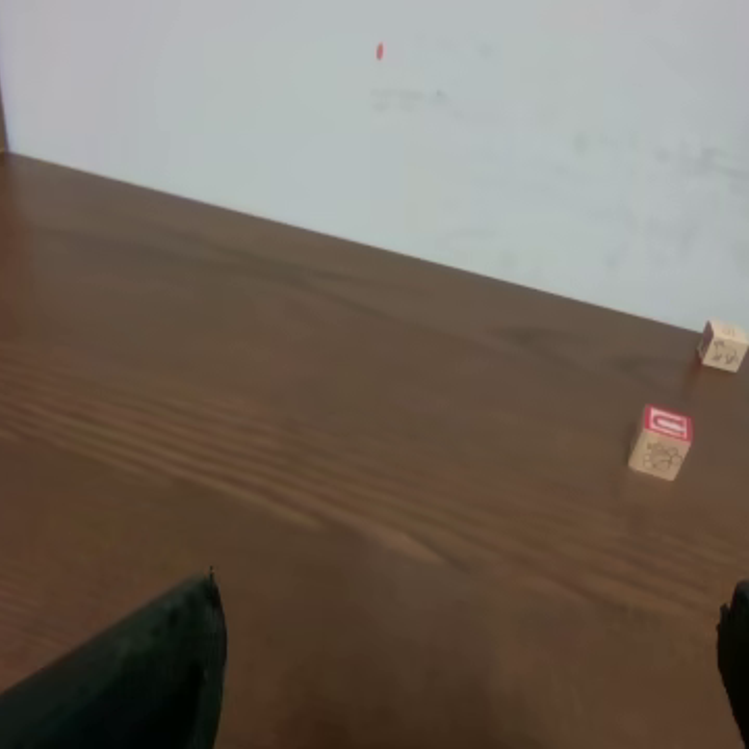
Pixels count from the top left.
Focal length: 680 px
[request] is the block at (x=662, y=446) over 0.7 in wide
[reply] Yes.
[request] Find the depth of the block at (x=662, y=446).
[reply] 16.0 in.
